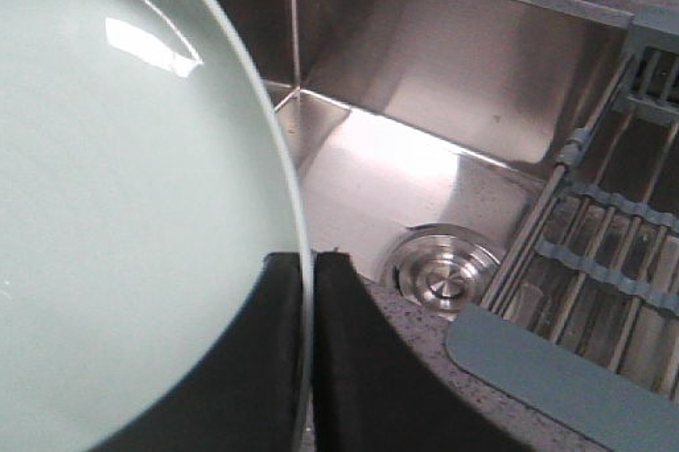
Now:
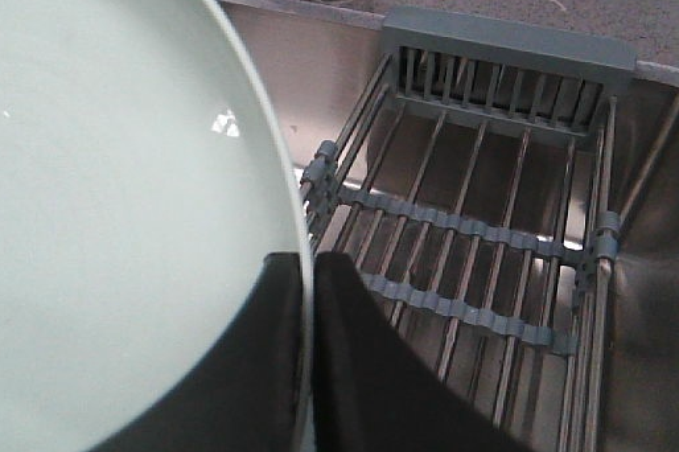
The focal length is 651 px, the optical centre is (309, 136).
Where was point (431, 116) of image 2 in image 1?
[662, 123]
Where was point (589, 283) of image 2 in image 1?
out of view
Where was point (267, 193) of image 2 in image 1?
moved
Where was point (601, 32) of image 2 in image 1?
out of view
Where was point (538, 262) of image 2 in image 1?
out of view
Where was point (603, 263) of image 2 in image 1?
out of view
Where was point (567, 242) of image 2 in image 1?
out of view
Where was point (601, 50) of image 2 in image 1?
out of view
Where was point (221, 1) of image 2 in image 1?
out of view
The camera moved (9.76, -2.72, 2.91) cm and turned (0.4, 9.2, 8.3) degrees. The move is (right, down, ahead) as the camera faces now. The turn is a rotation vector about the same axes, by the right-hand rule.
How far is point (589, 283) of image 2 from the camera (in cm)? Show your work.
Match in image 1: out of view, so can't triangulate
Estimated depth ≈ 39.1 cm
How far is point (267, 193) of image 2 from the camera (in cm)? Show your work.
Match in image 1: it moved, so can't triangulate
Estimated depth ≈ 14.0 cm
